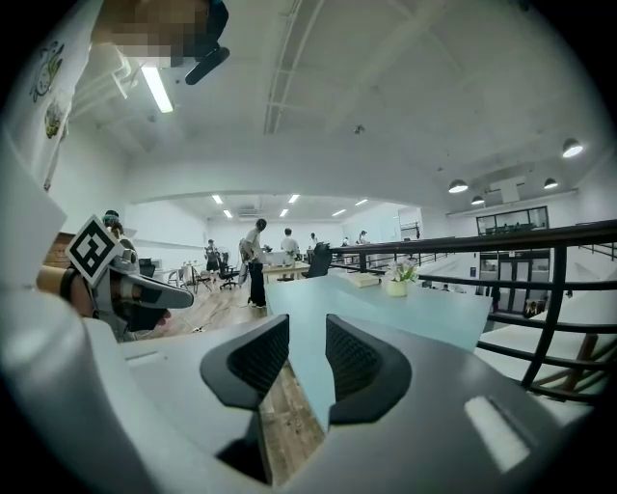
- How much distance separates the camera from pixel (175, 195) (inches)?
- Roughly 82.7 in.
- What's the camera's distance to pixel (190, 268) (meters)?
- Roughly 4.100 m.
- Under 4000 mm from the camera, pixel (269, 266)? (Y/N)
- Y.
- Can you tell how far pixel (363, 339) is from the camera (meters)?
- Roughly 0.069 m.
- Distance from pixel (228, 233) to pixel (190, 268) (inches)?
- Roughly 74.6 in.
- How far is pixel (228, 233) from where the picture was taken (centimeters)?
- Roughly 517.7 cm.
